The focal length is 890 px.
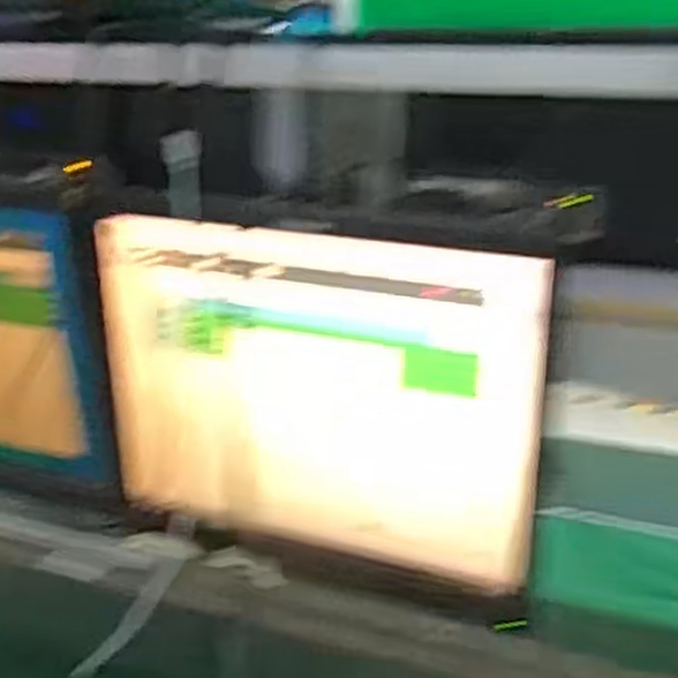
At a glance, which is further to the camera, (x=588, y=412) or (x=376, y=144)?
(x=376, y=144)

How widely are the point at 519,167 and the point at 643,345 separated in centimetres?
18.1

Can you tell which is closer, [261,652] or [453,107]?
[453,107]

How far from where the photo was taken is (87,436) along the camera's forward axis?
783 millimetres

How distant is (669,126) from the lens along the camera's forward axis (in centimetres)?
66.9

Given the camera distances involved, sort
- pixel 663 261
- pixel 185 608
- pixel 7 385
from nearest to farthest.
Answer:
pixel 663 261 → pixel 7 385 → pixel 185 608

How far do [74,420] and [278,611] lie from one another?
15.60 inches

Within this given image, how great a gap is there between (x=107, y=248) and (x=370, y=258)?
213mm

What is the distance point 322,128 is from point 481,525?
34.8 centimetres

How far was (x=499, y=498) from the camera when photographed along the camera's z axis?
0.652m

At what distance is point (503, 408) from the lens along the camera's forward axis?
0.631 meters

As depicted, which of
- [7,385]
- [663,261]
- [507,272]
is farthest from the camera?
[7,385]

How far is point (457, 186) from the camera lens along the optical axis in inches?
29.31

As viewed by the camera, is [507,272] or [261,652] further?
[261,652]

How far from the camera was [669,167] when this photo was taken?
675 mm

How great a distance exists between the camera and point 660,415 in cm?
64.6

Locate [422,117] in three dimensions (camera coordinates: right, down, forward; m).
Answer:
(0.069, -0.184, 0.732)

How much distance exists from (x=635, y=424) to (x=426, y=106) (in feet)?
0.990

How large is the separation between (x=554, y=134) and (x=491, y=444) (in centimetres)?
25.7

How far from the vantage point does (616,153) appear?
27.29 inches

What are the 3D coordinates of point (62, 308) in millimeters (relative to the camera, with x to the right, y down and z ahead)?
(-231, -26, 738)

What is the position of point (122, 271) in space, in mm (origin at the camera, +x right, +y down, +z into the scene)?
(-171, -54, 698)

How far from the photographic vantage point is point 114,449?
0.789m
